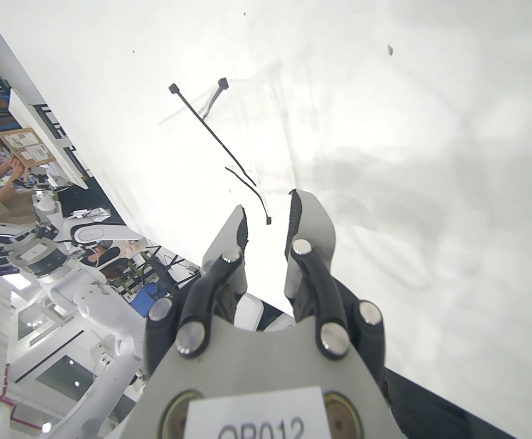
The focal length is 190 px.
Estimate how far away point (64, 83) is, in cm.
34.8
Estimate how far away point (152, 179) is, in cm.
33.3
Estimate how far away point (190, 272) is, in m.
3.100
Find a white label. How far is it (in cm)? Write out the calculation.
Position in the image: (294, 413)
Edge pixels: (188, 412), (325, 412)
Size in the image = 325 - 188 = 137 px
Real size ≈ 3.5 cm
Depth = focal length · real size / size in the image = 190 · 3.5 / 137 = 4.9 cm
